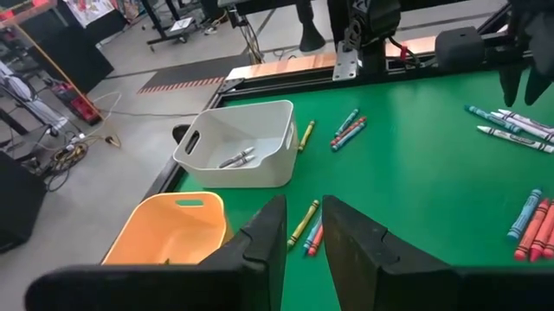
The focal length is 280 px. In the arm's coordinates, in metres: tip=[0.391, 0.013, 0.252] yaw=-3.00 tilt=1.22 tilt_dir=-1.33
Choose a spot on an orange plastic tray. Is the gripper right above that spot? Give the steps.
Orange plastic tray: at (164, 238)
Spot straight below the gripper: below the image
Error right in the image: about -0.259 m
Error up in the image: about 0.177 m
Image right, in the arm's axes = (cos(yaw), sin(yaw)) = (cos(-3.00), sin(-3.00)) = (-0.990, -0.141)
Image up, in the arm's axes = (-sin(yaw), cos(yaw)) = (0.141, -0.990)
Move = error right * image right + error up * image up = -0.259 * (-0.990, -0.141) + 0.177 * (0.141, -0.990) = (0.281, -0.139) m
New position = tip + move = (0.391, 0.013) + (0.281, -0.139) = (0.672, -0.126) m
Distance to move = sqrt(0.281^2 + (-0.139)^2) = 0.313 m
Lined up (within 0.02 m)? 0.313 >= 0.02, so no
